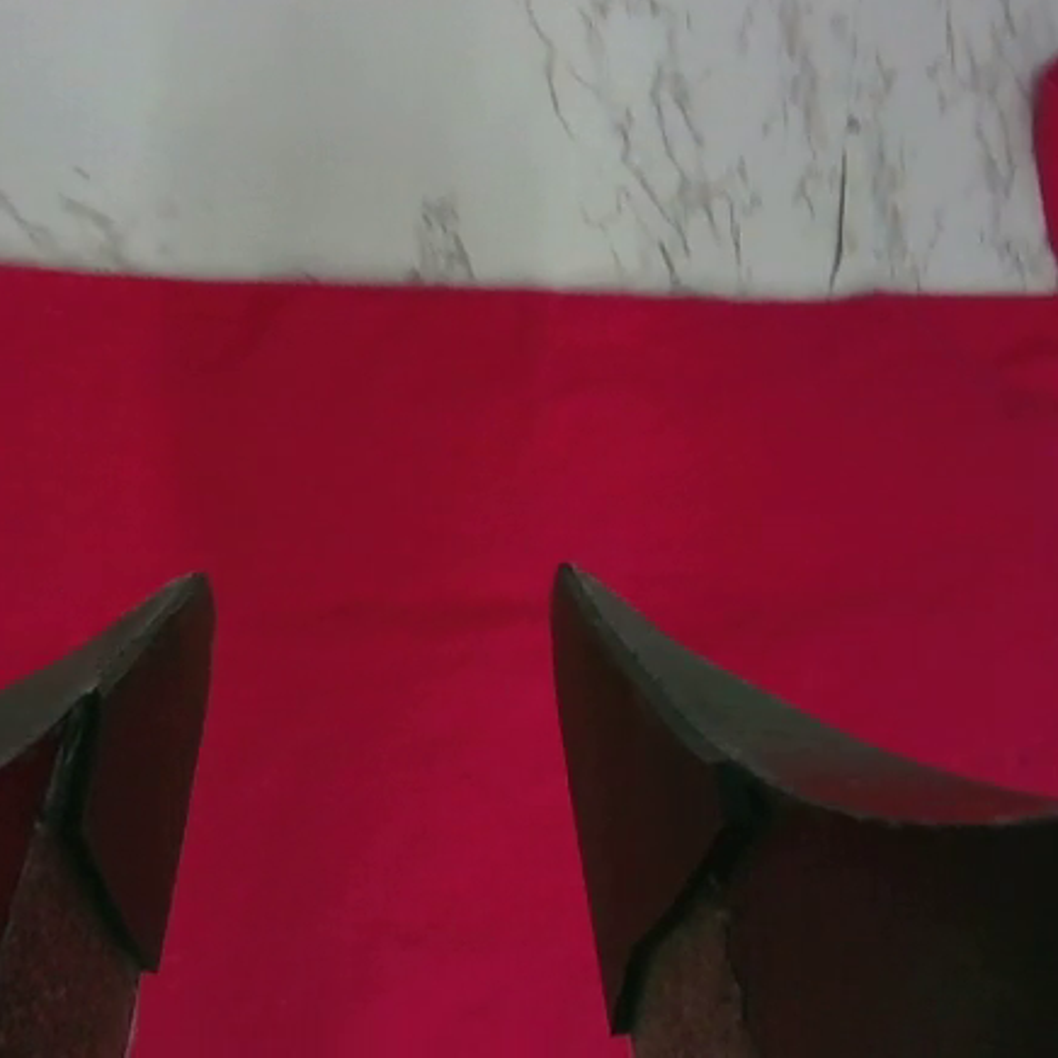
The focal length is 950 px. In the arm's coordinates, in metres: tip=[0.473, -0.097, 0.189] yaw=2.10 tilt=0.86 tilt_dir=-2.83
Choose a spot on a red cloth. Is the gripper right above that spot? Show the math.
Red cloth: at (877, 501)
Where the gripper would land: (262, 515)
Offset right in the image ~ 0.240 m
Offset up in the image ~ -0.001 m
Image right, in the arm's axes = (cos(yaw), sin(yaw)) = (cos(2.10), sin(2.10)) = (-0.505, 0.863)
Image up, in the arm's axes = (-sin(yaw), cos(yaw)) = (-0.863, -0.505)
Move = offset right * image right + offset up * image up = 0.240 * (-0.505, 0.863) + (-0.001) * (-0.863, -0.505) = (-0.120, 0.208) m
New position = tip + move = (0.473, -0.097) + (-0.120, 0.208) = (0.353, 0.111) m
Distance to move = sqrt((-0.120)**2 + 0.208**2) = 0.240 m
Lined up (within 0.02 m)? 0.240 >= 0.02, so no
